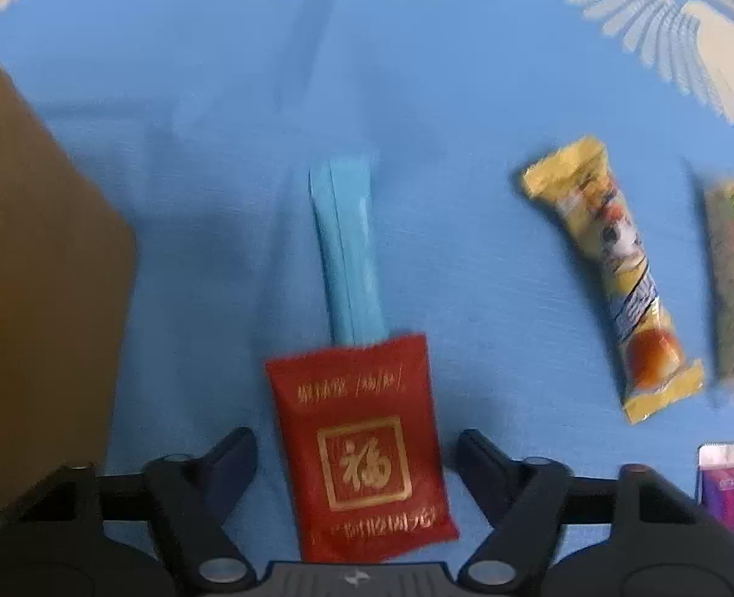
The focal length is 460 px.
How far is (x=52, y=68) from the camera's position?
0.203 metres

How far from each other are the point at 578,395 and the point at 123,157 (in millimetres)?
228

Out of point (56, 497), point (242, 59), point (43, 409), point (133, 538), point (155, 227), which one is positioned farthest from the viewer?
point (242, 59)

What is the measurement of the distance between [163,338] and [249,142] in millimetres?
91

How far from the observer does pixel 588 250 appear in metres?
0.173

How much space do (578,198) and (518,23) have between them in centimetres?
12.7

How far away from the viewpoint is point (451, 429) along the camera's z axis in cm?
16.2

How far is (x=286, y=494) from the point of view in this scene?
154 millimetres

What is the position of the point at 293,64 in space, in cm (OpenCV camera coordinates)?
(-3.5, -11.4, 20.1)

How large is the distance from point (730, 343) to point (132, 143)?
30.4cm

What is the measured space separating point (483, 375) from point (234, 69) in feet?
0.597

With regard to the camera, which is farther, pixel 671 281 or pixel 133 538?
pixel 671 281

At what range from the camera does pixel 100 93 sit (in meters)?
0.198

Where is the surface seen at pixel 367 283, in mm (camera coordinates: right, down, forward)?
(0, -6, 173)

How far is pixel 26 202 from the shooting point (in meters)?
0.090

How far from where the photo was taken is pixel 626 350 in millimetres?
165

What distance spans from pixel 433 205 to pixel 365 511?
0.121 metres

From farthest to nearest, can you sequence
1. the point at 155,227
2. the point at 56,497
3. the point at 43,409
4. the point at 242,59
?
the point at 242,59 > the point at 155,227 > the point at 43,409 > the point at 56,497

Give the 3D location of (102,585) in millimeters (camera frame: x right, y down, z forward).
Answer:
(-37, 40, 47)

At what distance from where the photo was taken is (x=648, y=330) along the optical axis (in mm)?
156

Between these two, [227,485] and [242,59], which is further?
[242,59]

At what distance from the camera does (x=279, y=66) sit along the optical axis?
0.200m
